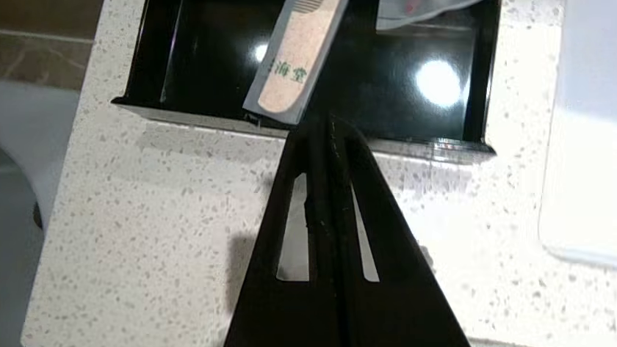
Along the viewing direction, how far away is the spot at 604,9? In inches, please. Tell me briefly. From the lens, the spot at 604,9 is about 11.8 in away.
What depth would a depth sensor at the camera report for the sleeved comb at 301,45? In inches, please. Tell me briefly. From the viewpoint of this photo, the sleeved comb at 301,45 is 11.9 in away.
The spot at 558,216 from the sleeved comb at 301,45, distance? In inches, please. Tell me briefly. Straight-line distance, the spot at 558,216 to the sleeved comb at 301,45: 7.3 in.
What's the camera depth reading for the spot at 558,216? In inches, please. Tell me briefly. Looking through the camera, the spot at 558,216 is about 11.3 in away.
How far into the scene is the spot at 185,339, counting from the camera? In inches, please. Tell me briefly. From the lens, the spot at 185,339 is about 12.1 in away.
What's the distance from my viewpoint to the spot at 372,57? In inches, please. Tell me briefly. From where the picture was taken, the spot at 372,57 is about 12.0 in away.
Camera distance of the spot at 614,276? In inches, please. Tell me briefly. The camera is separated from the spot at 614,276 by 10.9 in.
